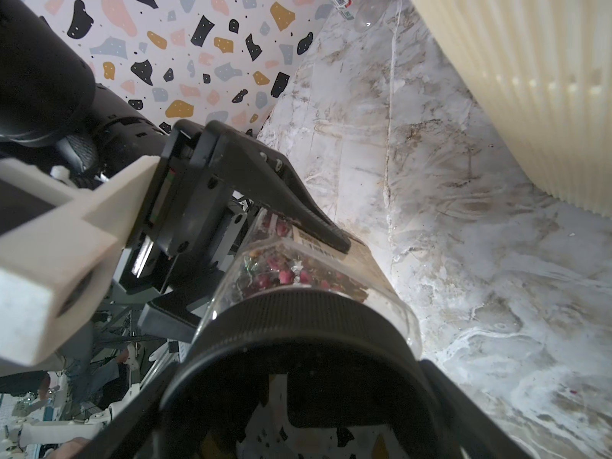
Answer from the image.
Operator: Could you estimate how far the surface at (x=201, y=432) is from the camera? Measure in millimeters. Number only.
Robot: 82
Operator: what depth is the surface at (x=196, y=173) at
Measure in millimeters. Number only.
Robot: 120
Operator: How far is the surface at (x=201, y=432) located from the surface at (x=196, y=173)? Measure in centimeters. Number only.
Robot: 9.6
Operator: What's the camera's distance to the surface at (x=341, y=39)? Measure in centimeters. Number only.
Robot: 45.9
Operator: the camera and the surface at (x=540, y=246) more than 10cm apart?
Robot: yes
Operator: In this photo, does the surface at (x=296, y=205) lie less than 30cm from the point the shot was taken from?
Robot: yes
